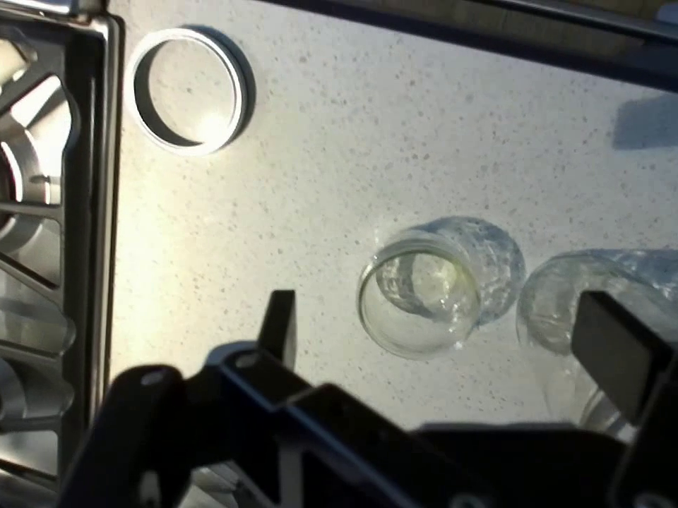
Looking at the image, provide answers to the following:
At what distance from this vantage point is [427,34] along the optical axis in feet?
1.160

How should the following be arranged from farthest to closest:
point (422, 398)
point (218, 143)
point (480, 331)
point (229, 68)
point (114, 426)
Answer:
point (422, 398) > point (480, 331) > point (218, 143) > point (229, 68) > point (114, 426)

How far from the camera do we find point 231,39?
36.7 cm

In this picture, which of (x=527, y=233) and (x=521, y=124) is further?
(x=527, y=233)

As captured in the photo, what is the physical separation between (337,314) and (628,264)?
0.226m

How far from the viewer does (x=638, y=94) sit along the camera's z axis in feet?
1.153

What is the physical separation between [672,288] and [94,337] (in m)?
0.467

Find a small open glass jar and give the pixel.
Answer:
(368, 297)

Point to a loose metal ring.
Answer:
[143, 106]

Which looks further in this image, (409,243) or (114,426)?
(409,243)

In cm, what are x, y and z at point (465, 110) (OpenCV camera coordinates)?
(8.9, -10.1, 36.5)

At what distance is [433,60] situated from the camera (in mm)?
357

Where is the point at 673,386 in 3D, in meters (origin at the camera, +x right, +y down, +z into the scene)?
(0.064, 0.025, 0.099)

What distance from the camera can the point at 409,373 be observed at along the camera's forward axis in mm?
440

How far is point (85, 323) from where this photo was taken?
1.404 ft

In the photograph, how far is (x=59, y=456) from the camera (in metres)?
0.454

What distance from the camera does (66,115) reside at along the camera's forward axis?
428mm

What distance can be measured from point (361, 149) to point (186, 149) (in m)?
0.130

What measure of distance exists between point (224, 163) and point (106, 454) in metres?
0.331
